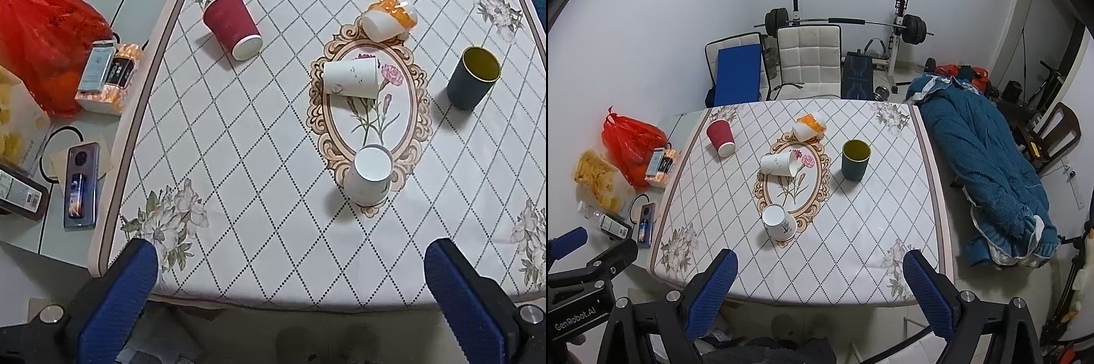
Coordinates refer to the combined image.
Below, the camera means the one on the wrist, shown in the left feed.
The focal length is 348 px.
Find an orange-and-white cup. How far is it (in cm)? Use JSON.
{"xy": [389, 19], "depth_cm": 59.4}
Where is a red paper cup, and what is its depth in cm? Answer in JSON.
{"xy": [231, 26], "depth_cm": 60.4}
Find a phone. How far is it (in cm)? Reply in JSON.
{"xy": [81, 186], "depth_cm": 54.9}
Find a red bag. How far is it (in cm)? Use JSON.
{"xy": [43, 40], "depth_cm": 53.5}
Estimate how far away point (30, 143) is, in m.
0.568
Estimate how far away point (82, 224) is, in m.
0.525
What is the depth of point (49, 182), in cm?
57.4
